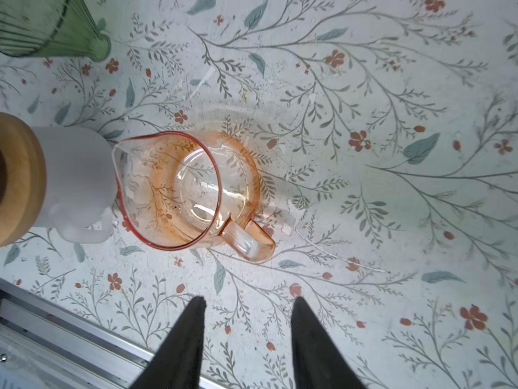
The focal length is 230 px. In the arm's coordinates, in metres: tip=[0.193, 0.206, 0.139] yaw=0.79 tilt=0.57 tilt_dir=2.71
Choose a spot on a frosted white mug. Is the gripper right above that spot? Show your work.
Frosted white mug: at (72, 180)
Spot straight below the gripper: (274, 243)
Gap right in the image: about -0.169 m
Gap up in the image: about 0.055 m
Image right, in the arm's axes = (cos(yaw), sin(yaw)) = (cos(0.79), sin(0.79)) = (0.704, 0.710)
Image up, in the arm's axes = (-sin(yaw), cos(yaw)) = (-0.710, 0.704)
Move = gap right * image right + gap up * image up = -0.169 * (0.704, 0.710) + 0.055 * (-0.710, 0.704) = (-0.158, -0.081) m
Goal = tip + move = (0.193, 0.206) + (-0.158, -0.081) = (0.035, 0.125) m
Distance to move = sqrt((-0.158)^2 + (-0.081)^2) = 0.178 m
Lined up (within 0.02 m)? 0.178 >= 0.02, so no
